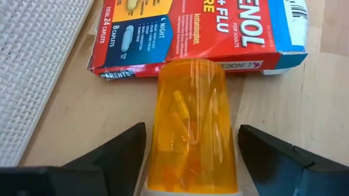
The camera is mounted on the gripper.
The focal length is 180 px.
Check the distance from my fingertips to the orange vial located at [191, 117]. 2.9 cm
